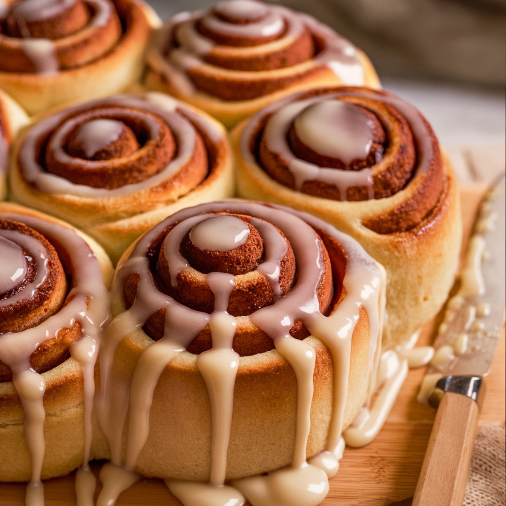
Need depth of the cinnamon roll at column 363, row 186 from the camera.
Approximately 35.6 centimetres.

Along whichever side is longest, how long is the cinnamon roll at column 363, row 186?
Approximately 8.2 centimetres.

